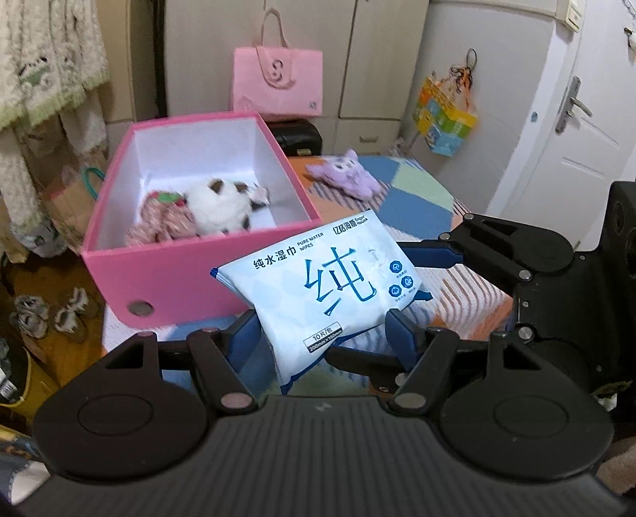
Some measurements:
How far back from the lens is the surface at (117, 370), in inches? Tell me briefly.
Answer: That's 2.4 inches.
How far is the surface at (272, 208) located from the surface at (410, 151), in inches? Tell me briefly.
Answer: Somewhere around 43.6 inches.
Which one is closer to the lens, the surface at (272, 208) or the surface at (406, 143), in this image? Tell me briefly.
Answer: The nearer one is the surface at (272, 208).
